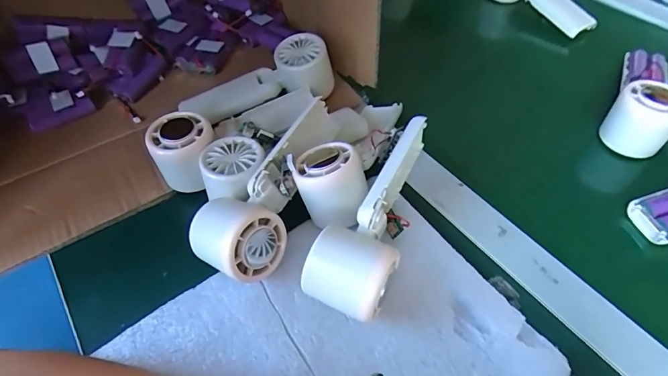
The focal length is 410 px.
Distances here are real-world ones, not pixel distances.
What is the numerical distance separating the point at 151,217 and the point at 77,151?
12.7cm

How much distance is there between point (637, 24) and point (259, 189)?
1.884ft

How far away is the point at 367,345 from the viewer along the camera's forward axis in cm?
29.5

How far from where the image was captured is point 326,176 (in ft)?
1.035

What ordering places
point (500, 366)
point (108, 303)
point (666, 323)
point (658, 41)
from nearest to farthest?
point (500, 366)
point (108, 303)
point (658, 41)
point (666, 323)

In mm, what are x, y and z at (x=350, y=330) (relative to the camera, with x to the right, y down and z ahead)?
(12, 103, 302)

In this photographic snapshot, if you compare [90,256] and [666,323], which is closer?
[90,256]

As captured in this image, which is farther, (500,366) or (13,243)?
(13,243)

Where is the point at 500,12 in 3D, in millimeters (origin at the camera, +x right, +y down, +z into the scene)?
(244, -257, 607)

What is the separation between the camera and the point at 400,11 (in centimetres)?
71.3

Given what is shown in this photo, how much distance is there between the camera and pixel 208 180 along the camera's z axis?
13.21 inches

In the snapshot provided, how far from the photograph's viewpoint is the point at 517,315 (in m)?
0.306

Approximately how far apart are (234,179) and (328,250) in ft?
0.332

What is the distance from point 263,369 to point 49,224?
259 mm

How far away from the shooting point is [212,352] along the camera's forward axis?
11.54 inches

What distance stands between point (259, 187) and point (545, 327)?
0.787 feet

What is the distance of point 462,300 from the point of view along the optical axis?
0.315 metres

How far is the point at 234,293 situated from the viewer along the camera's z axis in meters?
0.320

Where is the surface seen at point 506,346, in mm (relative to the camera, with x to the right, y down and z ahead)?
(121, 111, 291)

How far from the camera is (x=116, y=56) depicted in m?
0.480

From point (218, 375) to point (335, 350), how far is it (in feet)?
0.267

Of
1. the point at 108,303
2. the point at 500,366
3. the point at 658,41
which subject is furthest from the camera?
the point at 658,41

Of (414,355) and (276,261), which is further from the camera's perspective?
(276,261)
